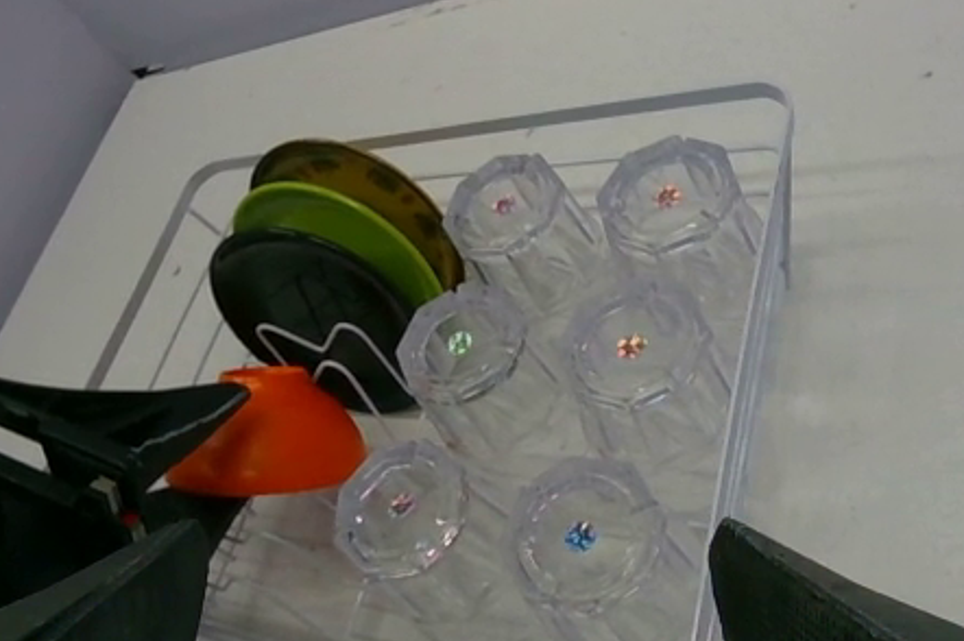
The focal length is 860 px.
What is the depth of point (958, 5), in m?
0.500
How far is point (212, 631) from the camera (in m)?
0.532
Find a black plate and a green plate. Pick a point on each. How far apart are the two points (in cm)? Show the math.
Black plate: pixel (284, 277), depth ≈ 48.5 cm
Green plate: pixel (280, 206), depth ≈ 47.3 cm
Gap across the image ≈ 3.8 cm
Depth gap = 48.5 - 47.3 = 1.2 cm
Distance = √(gap across the image² + depth gap²) = √(3.8² + 1.2²) = 4.0 cm
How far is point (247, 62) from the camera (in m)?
0.865
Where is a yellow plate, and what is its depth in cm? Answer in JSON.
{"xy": [343, 168], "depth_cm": 47.3}
